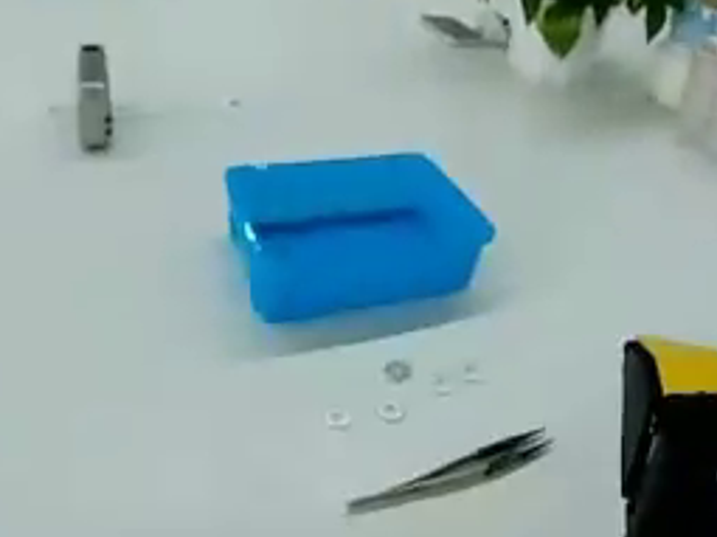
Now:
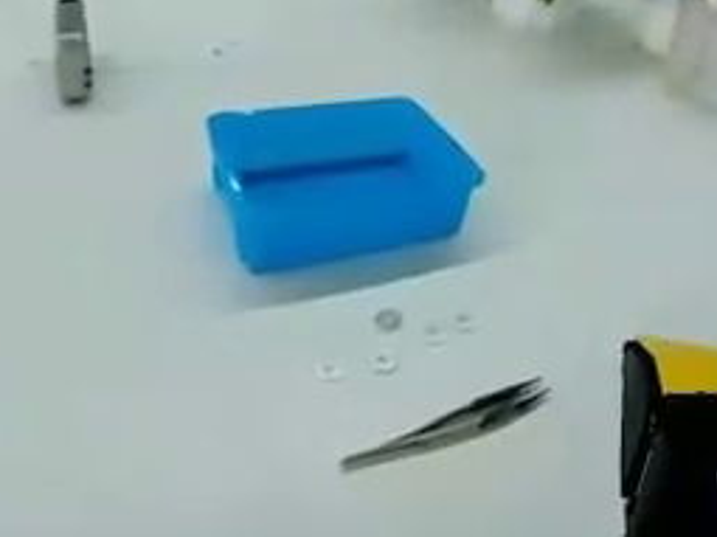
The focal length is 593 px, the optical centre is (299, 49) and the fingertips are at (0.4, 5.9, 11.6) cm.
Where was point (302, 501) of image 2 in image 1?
out of view
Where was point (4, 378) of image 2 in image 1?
[14, 410]
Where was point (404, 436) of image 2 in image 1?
[410, 481]
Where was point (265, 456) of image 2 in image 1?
[272, 498]
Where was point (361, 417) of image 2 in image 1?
[367, 463]
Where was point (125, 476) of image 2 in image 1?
[132, 511]
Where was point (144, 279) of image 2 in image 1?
[159, 325]
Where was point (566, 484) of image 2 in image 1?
[565, 525]
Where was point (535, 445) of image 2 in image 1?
[537, 491]
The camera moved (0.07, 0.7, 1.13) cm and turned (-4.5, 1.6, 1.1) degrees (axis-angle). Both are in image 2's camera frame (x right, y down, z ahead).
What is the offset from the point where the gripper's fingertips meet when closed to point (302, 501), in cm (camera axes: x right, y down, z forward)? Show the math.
Same point in image 1: out of view, so can't triangulate
Depth by eye ≈ 21.4 cm
Right of the camera ≈ 0.1 cm
Down from the camera ≈ 20.7 cm
Offset = (right, down, depth) − fingertips = (0.1, 20.7, 21.4) − (0.4, 5.9, 11.6) = (-0.3, 14.8, 9.8) cm
Between the fingers? no
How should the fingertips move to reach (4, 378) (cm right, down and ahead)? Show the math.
Same point in image 1: (14, 410)
Lens distortion: too large to triangulate
Depth by eye ≈ 25.5 cm
Right of the camera ≈ -15.9 cm
Down from the camera ≈ 17.7 cm
Offset = (right, down, depth) − fingertips = (-15.9, 17.7, 25.5) − (0.4, 5.9, 11.6) = (-16.3, 11.8, 13.9) cm
Between the fingers? no
